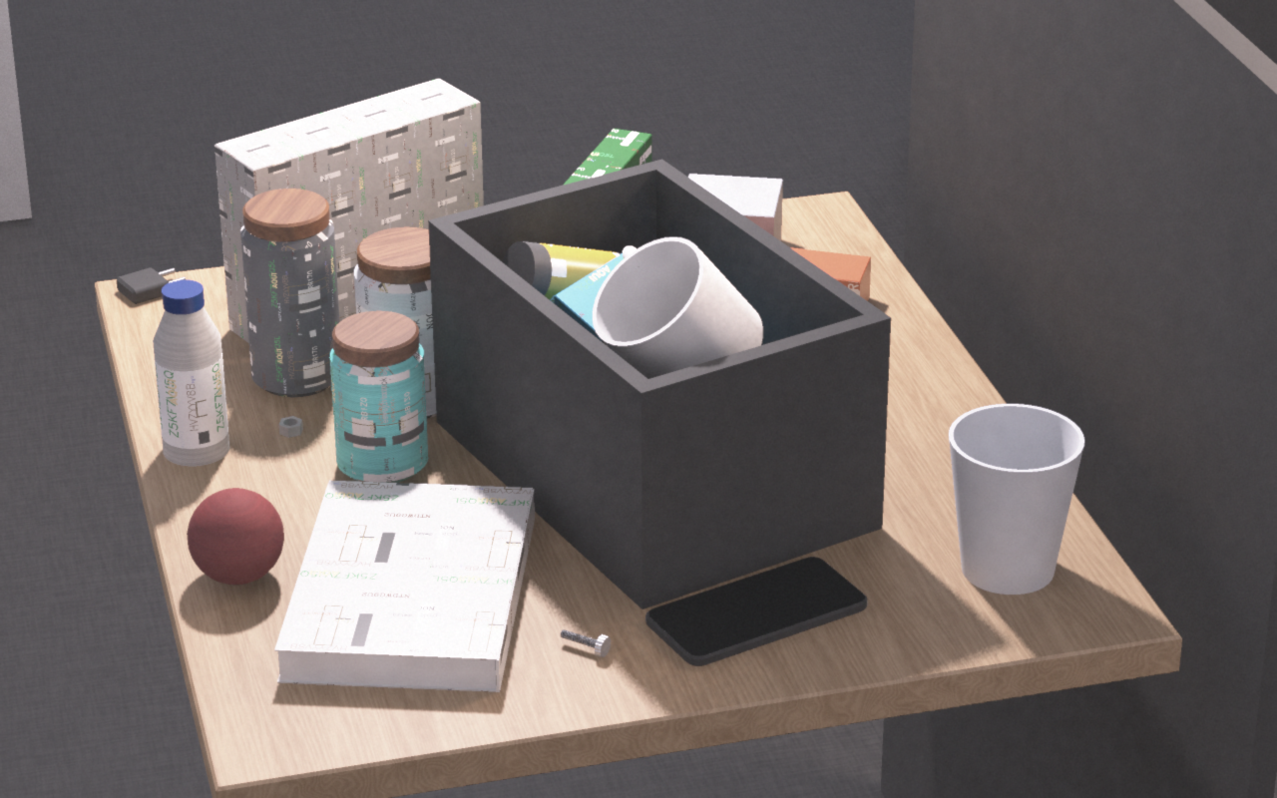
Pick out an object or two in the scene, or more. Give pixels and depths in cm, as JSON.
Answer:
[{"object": "nut", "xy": [290, 427], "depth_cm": 229.0}, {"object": "bolt", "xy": [598, 643], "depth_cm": 203.2}]

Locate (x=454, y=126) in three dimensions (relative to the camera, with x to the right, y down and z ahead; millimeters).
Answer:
(-146, -216, 2425)

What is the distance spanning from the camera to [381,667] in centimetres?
200.5

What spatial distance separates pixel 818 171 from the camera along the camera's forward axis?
4.247 m

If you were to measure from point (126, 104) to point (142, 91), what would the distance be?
0.049 m

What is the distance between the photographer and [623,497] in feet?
6.791

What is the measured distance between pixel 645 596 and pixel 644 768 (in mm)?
986

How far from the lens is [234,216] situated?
237.3 centimetres

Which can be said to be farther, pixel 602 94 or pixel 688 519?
pixel 602 94

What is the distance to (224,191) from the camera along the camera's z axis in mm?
2373

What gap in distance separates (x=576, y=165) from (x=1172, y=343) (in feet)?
7.155

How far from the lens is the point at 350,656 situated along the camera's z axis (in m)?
2.003

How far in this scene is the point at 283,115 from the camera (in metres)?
4.418

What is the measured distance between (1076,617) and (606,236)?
478mm

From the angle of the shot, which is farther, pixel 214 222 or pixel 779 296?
pixel 214 222

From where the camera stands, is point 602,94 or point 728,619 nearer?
point 728,619

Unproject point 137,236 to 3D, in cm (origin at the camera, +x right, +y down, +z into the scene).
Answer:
(-66.8, -21.6, 407.8)

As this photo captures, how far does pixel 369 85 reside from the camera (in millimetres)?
4510
